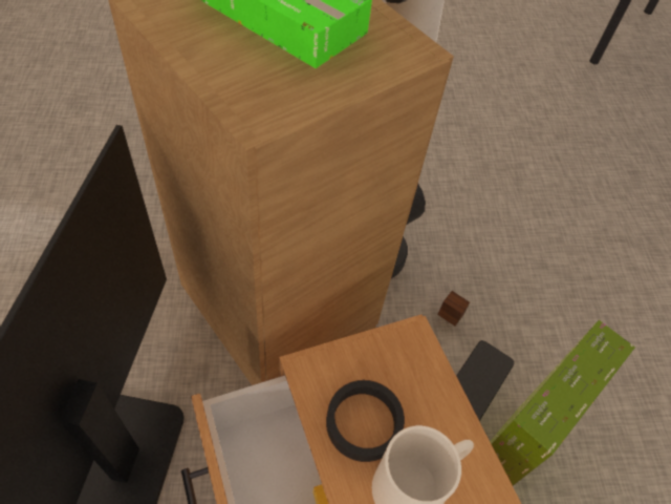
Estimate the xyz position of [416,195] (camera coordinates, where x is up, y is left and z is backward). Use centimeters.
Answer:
(10.3, -14.9, -106.5)

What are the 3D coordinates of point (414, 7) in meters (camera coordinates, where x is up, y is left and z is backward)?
(0.315, -0.102, -0.751)

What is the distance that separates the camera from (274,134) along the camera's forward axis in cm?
54.5

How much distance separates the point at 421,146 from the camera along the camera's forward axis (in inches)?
28.70

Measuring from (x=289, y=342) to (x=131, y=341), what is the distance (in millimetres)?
245

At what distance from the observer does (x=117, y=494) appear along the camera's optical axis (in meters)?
0.908

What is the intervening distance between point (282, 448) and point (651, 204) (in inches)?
41.82

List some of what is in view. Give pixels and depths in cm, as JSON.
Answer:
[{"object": "phone", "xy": [483, 375], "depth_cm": 107.6}, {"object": "block", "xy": [453, 308], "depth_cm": 110.5}, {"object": "mug", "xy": [419, 467], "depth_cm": 69.7}]

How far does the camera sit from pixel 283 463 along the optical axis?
0.822 metres

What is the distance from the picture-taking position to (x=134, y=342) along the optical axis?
0.916 metres

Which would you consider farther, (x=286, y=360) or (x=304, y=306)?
(x=304, y=306)

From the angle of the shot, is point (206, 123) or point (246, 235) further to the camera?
point (246, 235)

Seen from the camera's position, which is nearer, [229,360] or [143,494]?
[143,494]

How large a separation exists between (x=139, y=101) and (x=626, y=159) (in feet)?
3.977

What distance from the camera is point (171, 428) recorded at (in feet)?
3.193

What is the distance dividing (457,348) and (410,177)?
0.465m

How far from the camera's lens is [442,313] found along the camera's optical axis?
1.139 metres

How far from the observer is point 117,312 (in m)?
0.826
